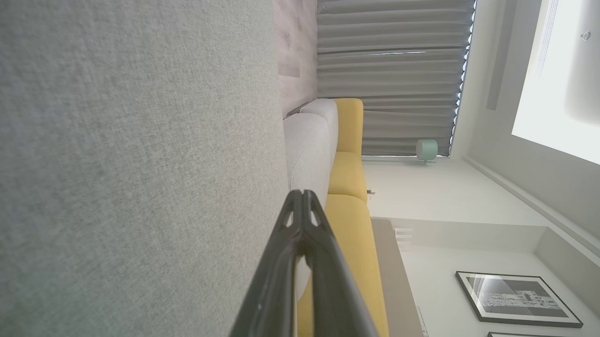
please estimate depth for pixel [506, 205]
approximately 2.14 metres
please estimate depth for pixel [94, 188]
approximately 0.10 metres
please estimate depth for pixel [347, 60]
approximately 3.26 metres
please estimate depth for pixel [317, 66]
approximately 3.32 metres
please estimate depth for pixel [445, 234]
approximately 1.98 metres
